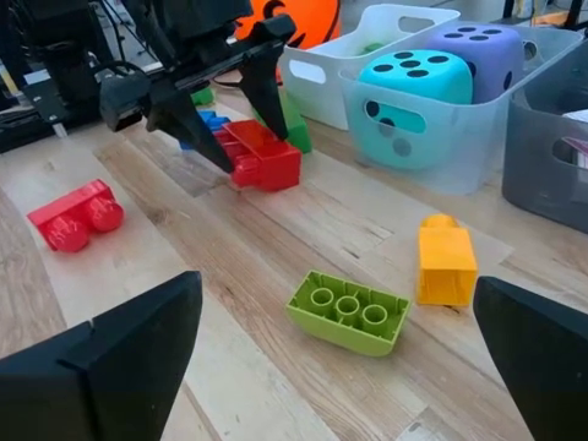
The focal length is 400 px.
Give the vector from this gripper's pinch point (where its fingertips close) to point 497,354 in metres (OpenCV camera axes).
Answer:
(0.036, 0.013, -0.013)

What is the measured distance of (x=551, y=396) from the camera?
0.077m

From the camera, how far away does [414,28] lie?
1.689 ft

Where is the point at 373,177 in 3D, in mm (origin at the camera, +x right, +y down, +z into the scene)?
(72, -39, 360)

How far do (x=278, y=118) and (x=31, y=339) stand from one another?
25.8 centimetres

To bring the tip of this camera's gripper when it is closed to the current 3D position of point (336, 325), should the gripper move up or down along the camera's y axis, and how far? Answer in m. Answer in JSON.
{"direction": "down", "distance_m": 0.037}

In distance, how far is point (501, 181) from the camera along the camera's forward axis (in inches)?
12.03

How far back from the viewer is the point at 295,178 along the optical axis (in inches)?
14.30

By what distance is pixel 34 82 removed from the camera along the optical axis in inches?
24.27

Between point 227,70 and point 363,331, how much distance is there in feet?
0.821

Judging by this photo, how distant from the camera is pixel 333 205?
0.336 meters

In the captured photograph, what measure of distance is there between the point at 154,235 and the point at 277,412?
190mm

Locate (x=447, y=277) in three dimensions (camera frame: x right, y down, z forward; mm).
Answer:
(89, 33, 227)

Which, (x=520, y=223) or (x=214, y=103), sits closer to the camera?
(x=520, y=223)

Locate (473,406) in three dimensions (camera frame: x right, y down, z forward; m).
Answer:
(0.088, 0.091, 0.193)

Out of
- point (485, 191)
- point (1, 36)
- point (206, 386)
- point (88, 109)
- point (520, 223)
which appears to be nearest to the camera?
point (206, 386)

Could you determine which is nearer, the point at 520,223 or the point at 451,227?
the point at 451,227

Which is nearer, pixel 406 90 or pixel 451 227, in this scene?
pixel 451 227

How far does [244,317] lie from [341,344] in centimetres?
6.7

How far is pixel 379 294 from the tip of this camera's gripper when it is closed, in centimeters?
12.5

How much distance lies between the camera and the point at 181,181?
40.0cm

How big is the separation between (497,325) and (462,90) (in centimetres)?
27.8

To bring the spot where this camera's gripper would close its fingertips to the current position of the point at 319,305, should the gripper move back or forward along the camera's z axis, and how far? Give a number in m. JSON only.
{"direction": "forward", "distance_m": 0.116}

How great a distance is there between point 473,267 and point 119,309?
0.195 metres

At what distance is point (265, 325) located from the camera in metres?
0.249

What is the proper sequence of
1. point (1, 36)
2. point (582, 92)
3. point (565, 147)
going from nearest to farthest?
point (565, 147) < point (582, 92) < point (1, 36)

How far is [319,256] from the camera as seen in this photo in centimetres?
29.0
